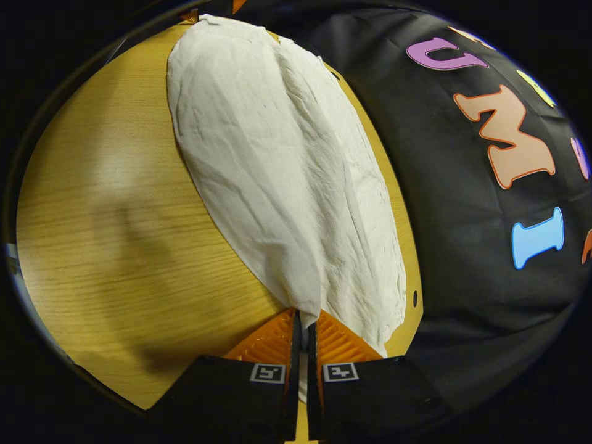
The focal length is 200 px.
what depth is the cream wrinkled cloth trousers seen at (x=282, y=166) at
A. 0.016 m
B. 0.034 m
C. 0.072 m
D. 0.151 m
D
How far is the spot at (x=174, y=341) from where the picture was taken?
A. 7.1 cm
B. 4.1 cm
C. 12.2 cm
A
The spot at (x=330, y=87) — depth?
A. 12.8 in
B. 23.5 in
A
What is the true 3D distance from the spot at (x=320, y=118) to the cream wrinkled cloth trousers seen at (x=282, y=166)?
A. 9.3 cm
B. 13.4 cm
A
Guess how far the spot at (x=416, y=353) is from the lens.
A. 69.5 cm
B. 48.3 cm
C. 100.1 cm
B
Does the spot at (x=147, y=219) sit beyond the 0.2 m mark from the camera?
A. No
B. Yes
A
